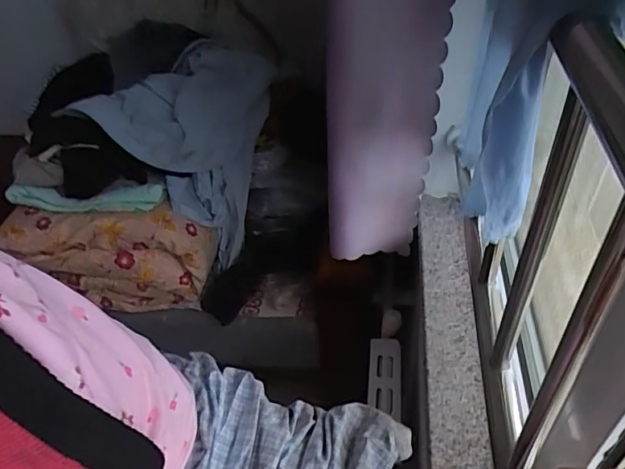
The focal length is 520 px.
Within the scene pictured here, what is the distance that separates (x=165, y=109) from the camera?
1.049 m

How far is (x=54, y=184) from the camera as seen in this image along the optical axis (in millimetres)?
1058

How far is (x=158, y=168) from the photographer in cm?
106.8

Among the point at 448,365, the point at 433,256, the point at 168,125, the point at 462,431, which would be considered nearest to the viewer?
the point at 462,431

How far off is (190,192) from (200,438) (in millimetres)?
820

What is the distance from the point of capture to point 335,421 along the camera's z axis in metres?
0.336

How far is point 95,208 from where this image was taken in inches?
41.74

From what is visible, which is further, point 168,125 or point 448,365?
point 168,125

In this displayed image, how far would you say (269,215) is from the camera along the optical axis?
114.2cm

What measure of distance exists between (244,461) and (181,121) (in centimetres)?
84.1

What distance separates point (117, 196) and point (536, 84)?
0.865 metres

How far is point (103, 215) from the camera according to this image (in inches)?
41.76

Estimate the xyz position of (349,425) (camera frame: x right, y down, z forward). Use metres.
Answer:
(0.025, 0.129, 0.345)

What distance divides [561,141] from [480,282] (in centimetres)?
28.3

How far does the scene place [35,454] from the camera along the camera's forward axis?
0.195 m

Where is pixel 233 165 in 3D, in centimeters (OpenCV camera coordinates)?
(-15.9, -14.0, 106.0)

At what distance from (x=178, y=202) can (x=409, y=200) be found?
19.08 inches

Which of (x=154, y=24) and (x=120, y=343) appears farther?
(x=154, y=24)

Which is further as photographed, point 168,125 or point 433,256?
point 168,125

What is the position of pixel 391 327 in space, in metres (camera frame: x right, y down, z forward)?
(0.155, 0.183, 1.006)

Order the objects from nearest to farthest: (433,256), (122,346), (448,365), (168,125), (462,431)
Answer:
1. (122,346)
2. (462,431)
3. (448,365)
4. (433,256)
5. (168,125)

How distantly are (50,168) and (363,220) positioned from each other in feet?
2.051

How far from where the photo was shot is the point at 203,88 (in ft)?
3.480
